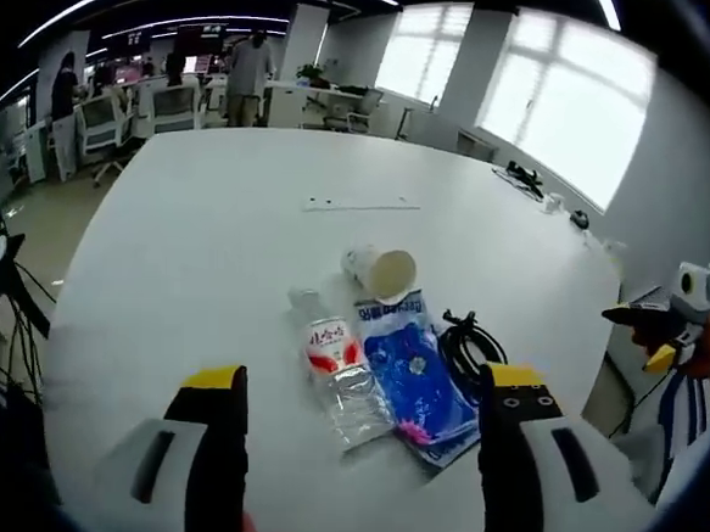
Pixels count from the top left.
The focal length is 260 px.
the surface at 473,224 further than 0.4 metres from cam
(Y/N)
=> Y
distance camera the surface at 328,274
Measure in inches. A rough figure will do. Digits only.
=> 14
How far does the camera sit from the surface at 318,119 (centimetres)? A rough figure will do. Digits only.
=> 329
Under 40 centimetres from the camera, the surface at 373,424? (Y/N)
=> Y
